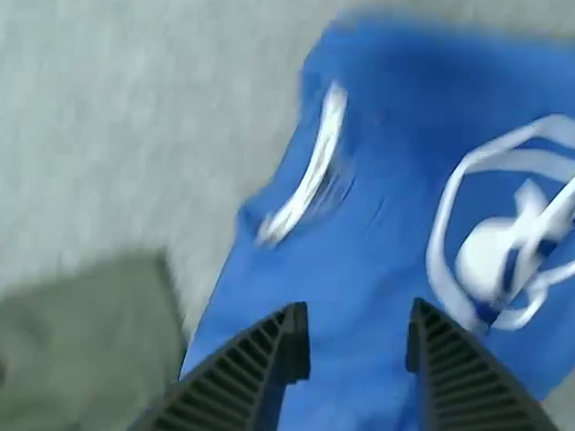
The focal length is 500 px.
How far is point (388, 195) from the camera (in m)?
0.223
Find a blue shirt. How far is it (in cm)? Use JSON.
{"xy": [361, 231], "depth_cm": 22.5}
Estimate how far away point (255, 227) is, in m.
0.231
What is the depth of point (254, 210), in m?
0.231
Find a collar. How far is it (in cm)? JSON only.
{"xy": [311, 172], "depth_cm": 22.3}
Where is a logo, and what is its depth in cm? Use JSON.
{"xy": [526, 231], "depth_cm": 21.4}
